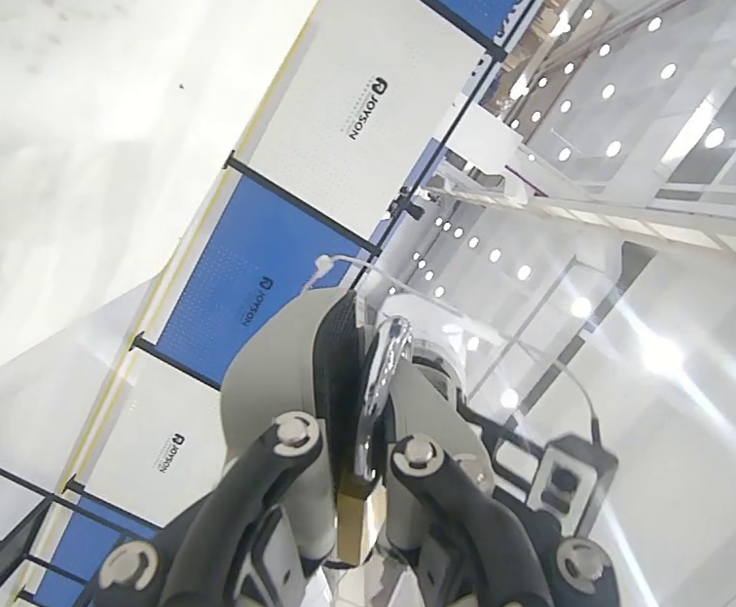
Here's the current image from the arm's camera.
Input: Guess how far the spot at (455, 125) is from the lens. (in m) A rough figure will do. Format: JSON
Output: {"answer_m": 3.14}
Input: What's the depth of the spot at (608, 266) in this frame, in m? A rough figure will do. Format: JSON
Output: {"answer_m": 9.16}
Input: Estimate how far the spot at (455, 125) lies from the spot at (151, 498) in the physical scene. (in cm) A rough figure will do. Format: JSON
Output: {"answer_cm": 422}
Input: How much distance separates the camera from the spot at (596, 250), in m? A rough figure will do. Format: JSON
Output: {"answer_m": 9.27}
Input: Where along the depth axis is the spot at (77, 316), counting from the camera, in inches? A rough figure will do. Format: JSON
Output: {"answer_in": 20}
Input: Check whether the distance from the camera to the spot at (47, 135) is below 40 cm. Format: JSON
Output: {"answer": true}
